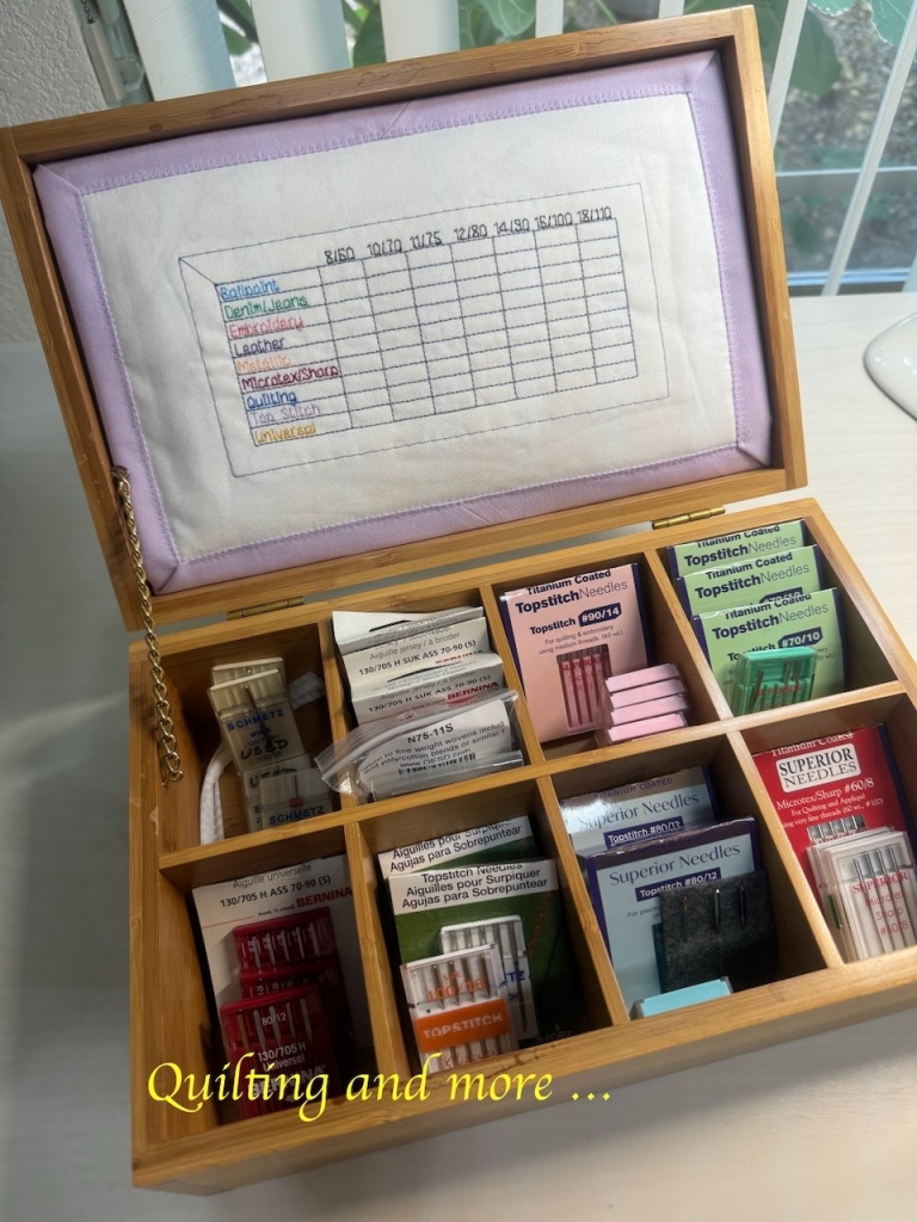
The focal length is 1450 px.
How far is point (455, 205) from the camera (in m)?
0.50
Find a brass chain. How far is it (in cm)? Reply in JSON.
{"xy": [153, 641], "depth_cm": 50.7}
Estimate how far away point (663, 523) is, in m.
0.54
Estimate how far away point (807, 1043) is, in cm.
47.7
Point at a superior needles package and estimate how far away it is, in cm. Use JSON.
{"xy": [639, 810], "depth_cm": 50.1}
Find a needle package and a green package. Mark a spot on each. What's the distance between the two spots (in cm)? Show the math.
Needle package: pixel (423, 750), depth ≈ 50.5 cm
Green package: pixel (494, 905), depth ≈ 48.2 cm
Gap in the image plane ≈ 5.5 cm
Depth gap = 50.5 - 48.2 = 2.3 cm
Distance = √(gap in the image plane² + depth gap²) = √(5.5² + 2.3²) = 6.0 cm
